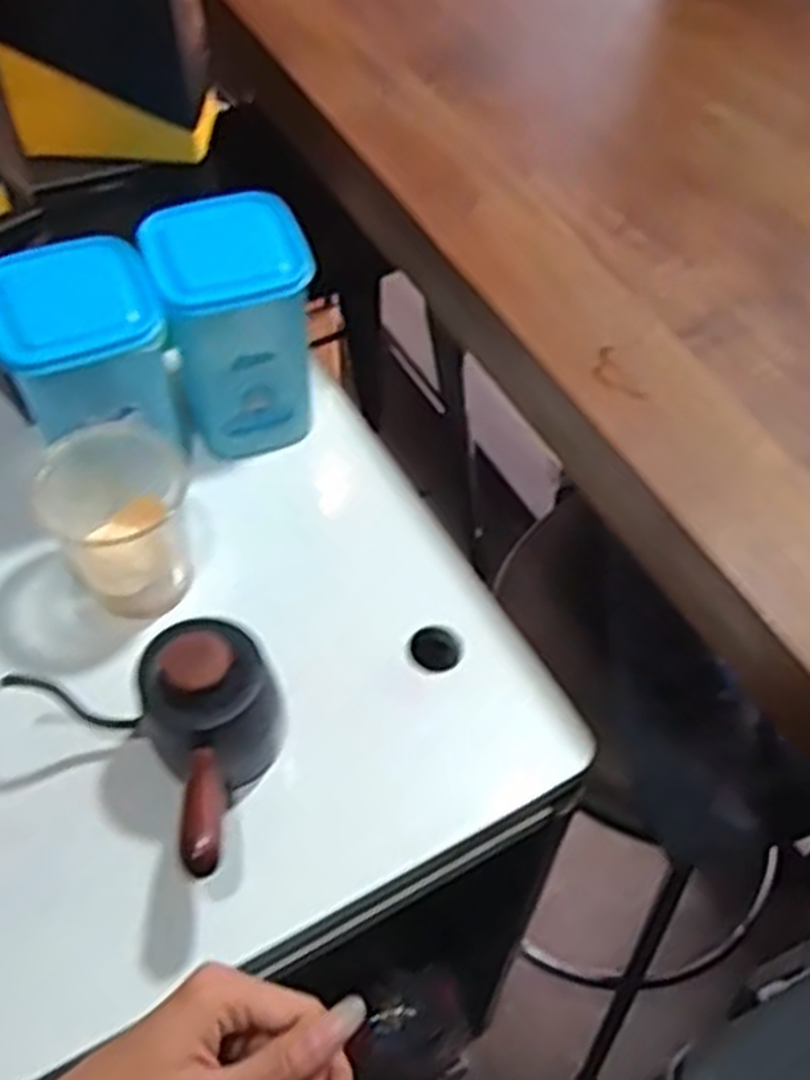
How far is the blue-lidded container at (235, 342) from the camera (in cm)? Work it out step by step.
Edge pixels: (208, 197), (285, 449)
True size ≈ 17.9 cm
Size in the image = √((285 − 208)² + (449 − 197)²) = 264 px
Focal length ≈ 1020 px
Depth = focal length × true size ÷ size in the image = 1020 × 17.9 ÷ 264 = 69.2 cm
